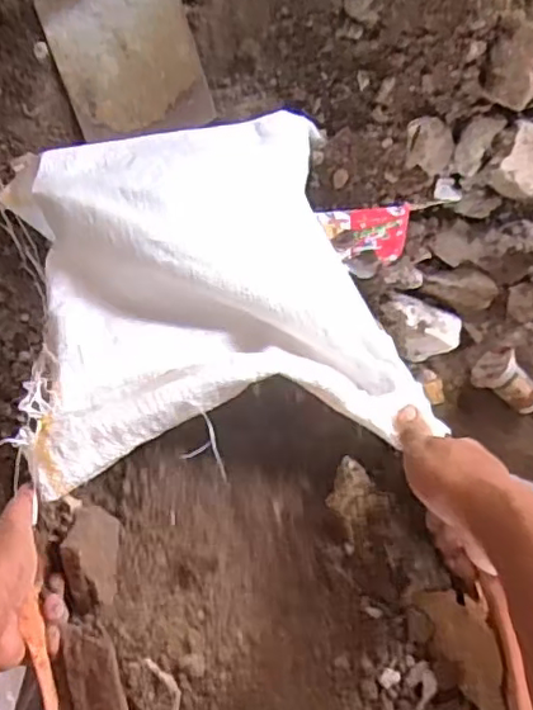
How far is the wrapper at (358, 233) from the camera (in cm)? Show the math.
Endpoints: (318, 219), (411, 209)
Real span ≈ 11.8 cm
Span in the image = √((411 − 318)² + (219 − 209)²) = 94 px
Focal length ≈ 710 px
Depth = focal length × real span ÷ span in the image = 710 × 11.8 ÷ 94 = 89.1 cm
